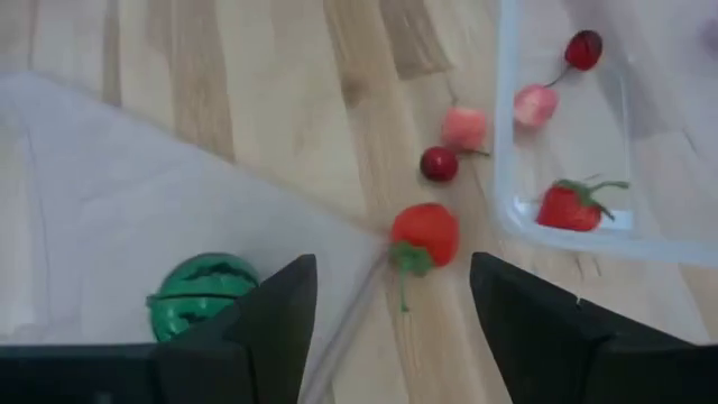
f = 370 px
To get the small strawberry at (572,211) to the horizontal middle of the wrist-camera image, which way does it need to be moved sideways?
left
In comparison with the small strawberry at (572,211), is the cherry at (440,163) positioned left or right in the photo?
left
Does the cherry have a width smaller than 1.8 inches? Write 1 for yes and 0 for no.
1
